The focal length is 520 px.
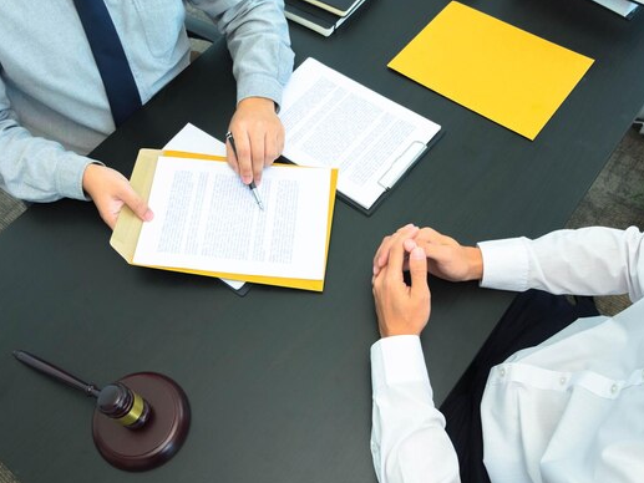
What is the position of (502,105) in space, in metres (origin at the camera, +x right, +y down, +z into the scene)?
(0.33, -0.25, 0.96)

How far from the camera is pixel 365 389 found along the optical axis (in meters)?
0.71

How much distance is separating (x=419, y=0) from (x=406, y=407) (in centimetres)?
86

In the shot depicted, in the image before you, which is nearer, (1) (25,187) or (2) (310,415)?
(2) (310,415)

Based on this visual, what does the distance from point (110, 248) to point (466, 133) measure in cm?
64

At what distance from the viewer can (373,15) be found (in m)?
1.09

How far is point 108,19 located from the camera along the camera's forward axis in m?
0.90

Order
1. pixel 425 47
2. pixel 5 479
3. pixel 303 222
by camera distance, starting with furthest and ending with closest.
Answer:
pixel 5 479, pixel 425 47, pixel 303 222

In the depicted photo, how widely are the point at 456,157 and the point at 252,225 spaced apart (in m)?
0.37

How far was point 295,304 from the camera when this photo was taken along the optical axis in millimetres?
775

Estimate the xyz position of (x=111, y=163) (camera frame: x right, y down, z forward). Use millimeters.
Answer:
(-369, -136, 901)

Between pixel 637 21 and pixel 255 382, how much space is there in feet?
3.41

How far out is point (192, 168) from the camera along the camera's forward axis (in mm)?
877

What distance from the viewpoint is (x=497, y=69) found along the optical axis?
1007mm

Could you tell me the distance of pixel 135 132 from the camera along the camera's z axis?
94 cm

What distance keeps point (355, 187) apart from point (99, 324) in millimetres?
453

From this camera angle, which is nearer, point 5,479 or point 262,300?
point 262,300

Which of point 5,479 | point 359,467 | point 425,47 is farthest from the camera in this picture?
point 5,479

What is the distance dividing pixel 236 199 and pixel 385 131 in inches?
11.6

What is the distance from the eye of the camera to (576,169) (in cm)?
90

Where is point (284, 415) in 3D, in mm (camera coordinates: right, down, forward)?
(-50, 233, 698)

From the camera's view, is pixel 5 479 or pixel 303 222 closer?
pixel 303 222

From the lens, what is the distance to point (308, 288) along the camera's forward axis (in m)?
0.78
